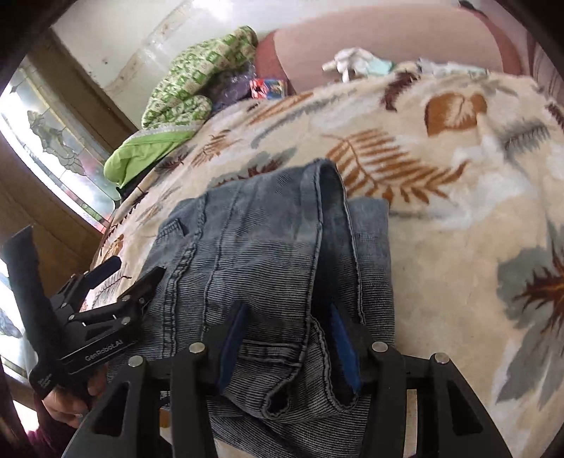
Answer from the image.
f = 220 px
the pants at pixel [254, 254] distance from viewpoint: 13.5 cm
the point at [311, 117] distance from viewpoint: 31.4 cm
the point at [196, 297] distance from viewpoint: 13.5 cm
